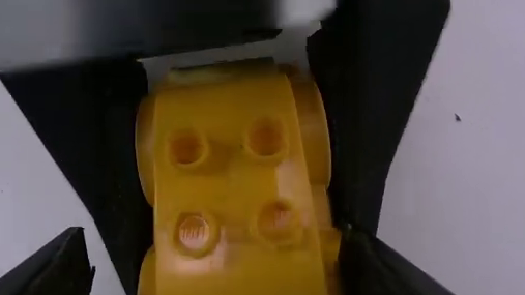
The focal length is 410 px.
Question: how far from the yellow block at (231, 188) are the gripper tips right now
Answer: Approximately 0.7 in.

